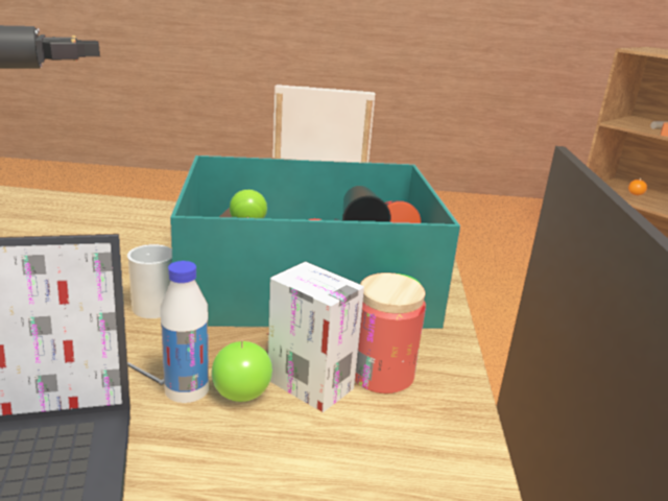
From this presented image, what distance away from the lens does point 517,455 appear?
4.256ft

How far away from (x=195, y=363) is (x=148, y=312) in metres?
0.21

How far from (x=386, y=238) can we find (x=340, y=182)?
0.30 meters

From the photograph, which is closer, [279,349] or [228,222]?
[279,349]

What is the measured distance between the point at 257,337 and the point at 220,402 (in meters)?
0.15

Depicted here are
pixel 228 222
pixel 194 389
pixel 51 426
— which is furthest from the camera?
pixel 228 222

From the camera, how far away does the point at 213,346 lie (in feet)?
2.73

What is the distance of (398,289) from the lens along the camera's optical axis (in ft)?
2.42

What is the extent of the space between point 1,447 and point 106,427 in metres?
0.10

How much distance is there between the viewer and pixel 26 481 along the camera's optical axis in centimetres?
58.0

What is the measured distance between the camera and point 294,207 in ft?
3.69

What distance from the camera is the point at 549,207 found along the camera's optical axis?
123.4 centimetres

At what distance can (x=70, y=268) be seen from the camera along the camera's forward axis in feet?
2.06

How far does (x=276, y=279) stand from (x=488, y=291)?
88.02 inches

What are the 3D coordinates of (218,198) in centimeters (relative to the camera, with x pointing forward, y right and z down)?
(110.3, -21.2, -9.5)

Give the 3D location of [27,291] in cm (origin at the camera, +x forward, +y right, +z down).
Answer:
(62.4, -31.9, 4.3)

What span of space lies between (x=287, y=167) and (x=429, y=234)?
35.2 cm

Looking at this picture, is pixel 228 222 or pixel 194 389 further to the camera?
pixel 228 222

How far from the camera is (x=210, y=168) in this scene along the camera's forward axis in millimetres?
1077

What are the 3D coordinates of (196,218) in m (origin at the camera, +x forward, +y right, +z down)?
(0.804, -0.184, -0.043)

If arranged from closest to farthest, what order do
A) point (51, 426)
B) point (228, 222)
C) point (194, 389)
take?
point (51, 426), point (194, 389), point (228, 222)

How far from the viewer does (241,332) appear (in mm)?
868

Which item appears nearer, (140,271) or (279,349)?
(279,349)
